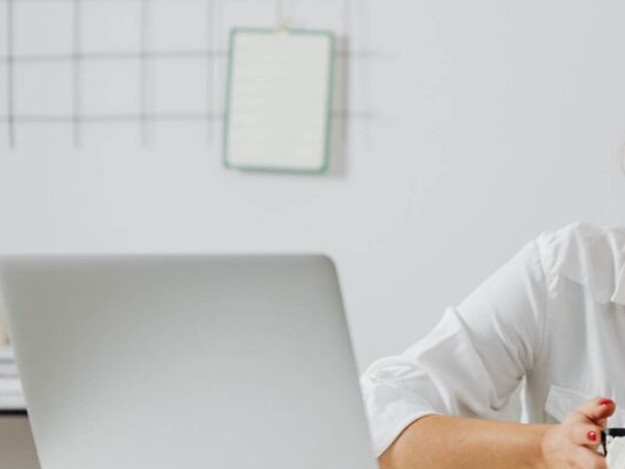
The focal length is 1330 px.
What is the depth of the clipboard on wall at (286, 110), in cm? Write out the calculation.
Opposite edges: (279, 28), (279, 173)
Actual size ≈ 28.9 cm
Apparent size = 173 - 28 = 145 px
Distance = focal length × actual size / apparent size = 1330 × 28.9 / 145 = 265.1 cm
